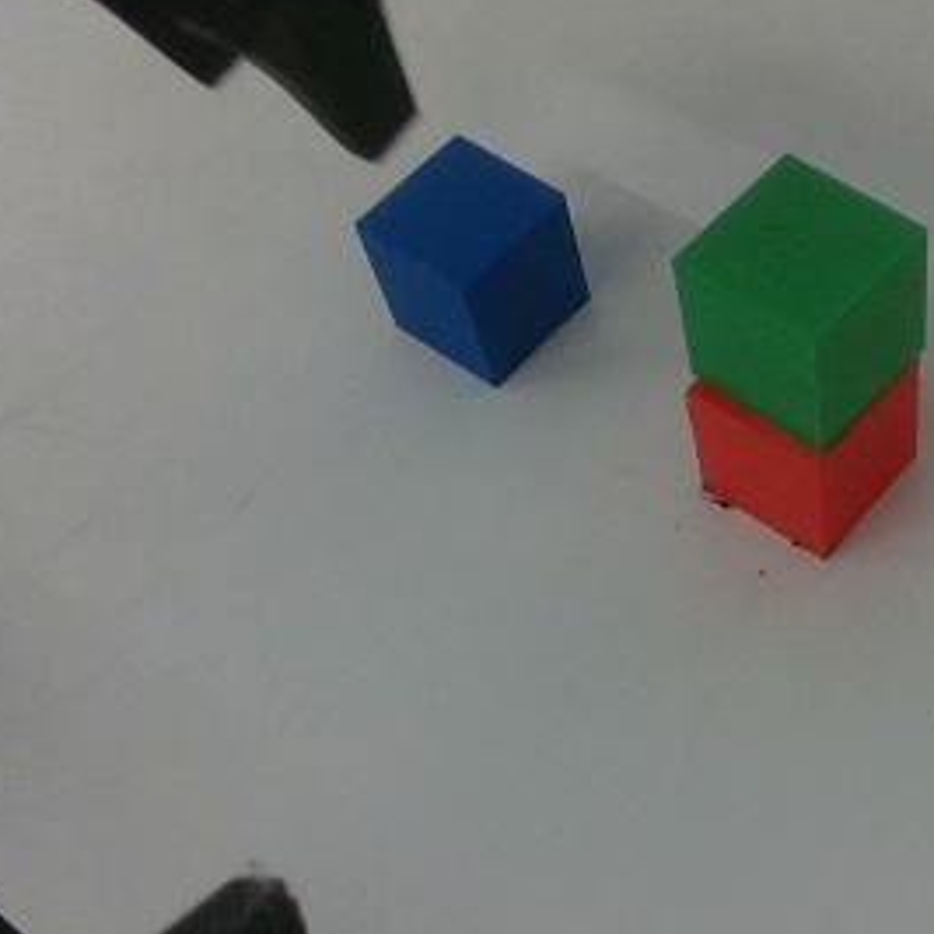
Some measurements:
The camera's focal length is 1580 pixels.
[request] Turn the image a quarter turn anticlockwise: which of the blue cube at pixel (467,236) or the red cube at pixel (799,491) is then nearer the left-hand edge? Answer in JSON.
[reply] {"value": "the blue cube"}
[request] Which of the blue cube at pixel (467,236) or the red cube at pixel (799,491) would a right-to-left scan of the image pass over first? Answer in JSON.
[reply] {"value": "the red cube"}
[request] Is the horizontal gap from the red cube at pixel (799,491) to the left edge bigger than half the image width? Answer in JSON.
[reply] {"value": "yes"}
